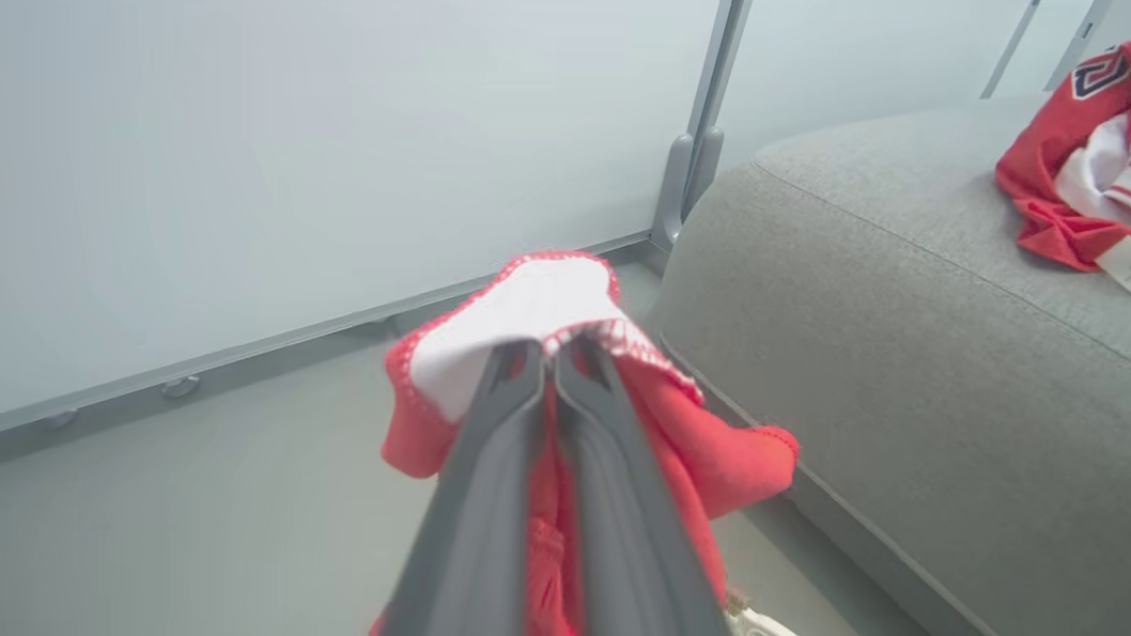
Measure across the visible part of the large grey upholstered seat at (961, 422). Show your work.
Real size ≈ 29.9 cm
Endpoints: (835, 543), (1111, 280)
Size in the image = √((1111 - 835)² + (543 - 280)²) = 381 px
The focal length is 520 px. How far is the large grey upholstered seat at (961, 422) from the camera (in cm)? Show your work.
Depth = focal length · real size / size in the image = 520 · 29.9 / 381 = 40.8 cm
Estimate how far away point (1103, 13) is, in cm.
121.0
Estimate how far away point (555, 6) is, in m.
0.566
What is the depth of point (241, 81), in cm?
43.6
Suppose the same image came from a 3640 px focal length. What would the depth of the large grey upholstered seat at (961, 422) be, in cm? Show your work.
Depth = focal length · real size / size in the image = 3640 · 29.9 / 381 = 285.7 cm
